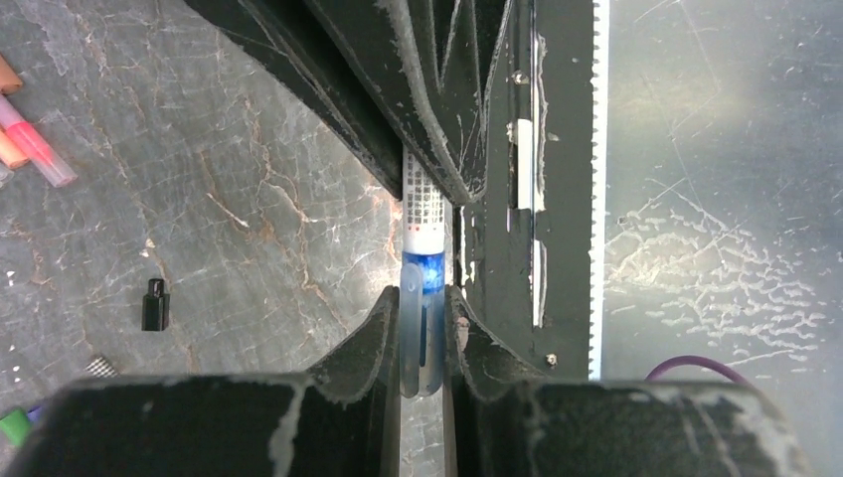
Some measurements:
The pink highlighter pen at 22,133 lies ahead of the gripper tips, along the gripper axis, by 13 cm.
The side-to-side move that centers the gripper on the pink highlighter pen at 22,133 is 23 cm to the left.
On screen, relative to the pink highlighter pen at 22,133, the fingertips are lower.
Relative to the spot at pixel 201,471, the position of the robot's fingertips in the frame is higher.
